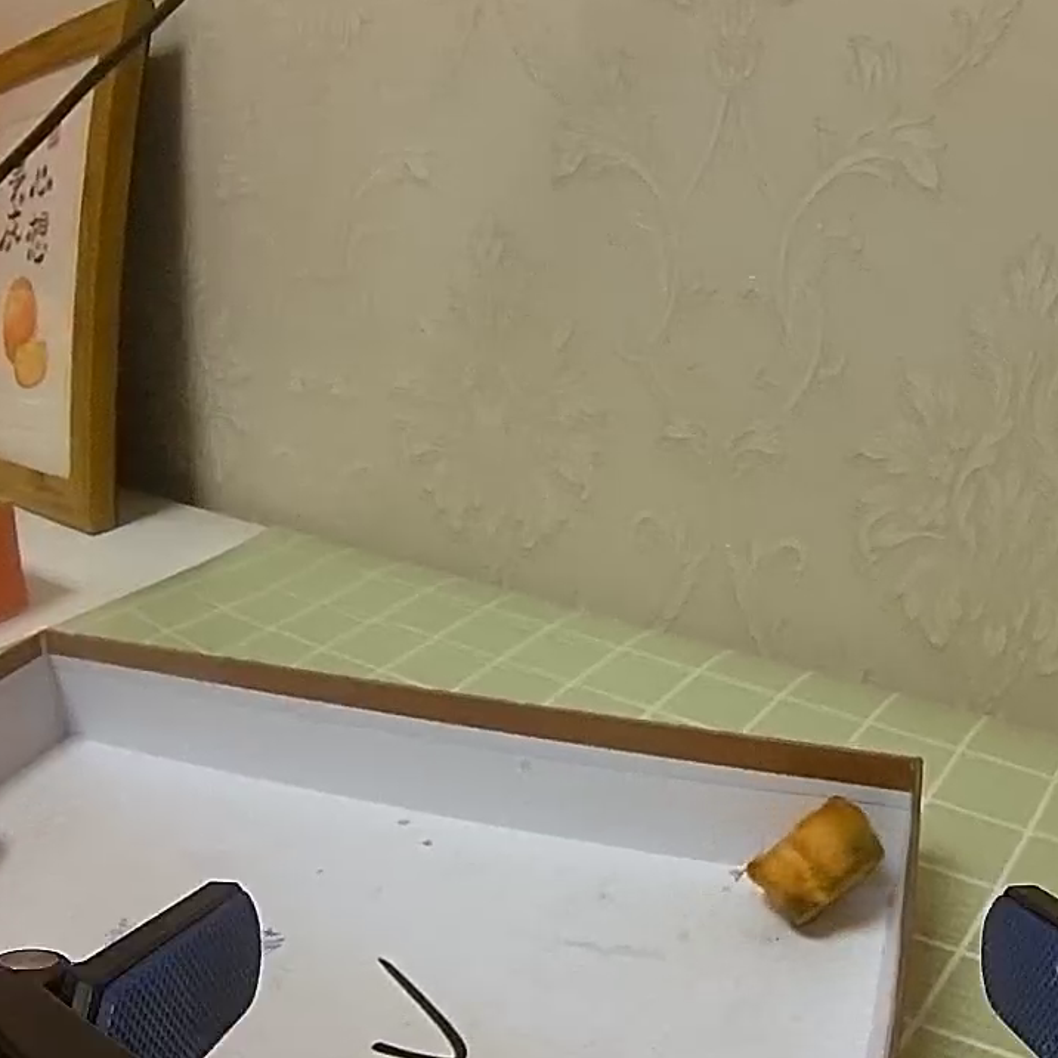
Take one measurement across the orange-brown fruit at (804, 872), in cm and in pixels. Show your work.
Actual span ≈ 3.7 cm
Edges: (767, 903), (869, 820)
Apparent span = √((869 − 767)² + (903 − 820)²) = 132 px
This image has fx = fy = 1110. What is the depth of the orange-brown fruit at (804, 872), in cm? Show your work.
Distance = focal length × actual span / apparent span = 1110 × 3.7 / 132 = 31.1 cm
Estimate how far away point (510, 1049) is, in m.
0.26
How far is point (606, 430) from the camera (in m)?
0.52
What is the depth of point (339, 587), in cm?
54.3
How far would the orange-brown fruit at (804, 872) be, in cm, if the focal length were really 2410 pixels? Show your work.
Distance = focal length × actual span / apparent span = 2410 × 3.7 / 132 = 67.6 cm
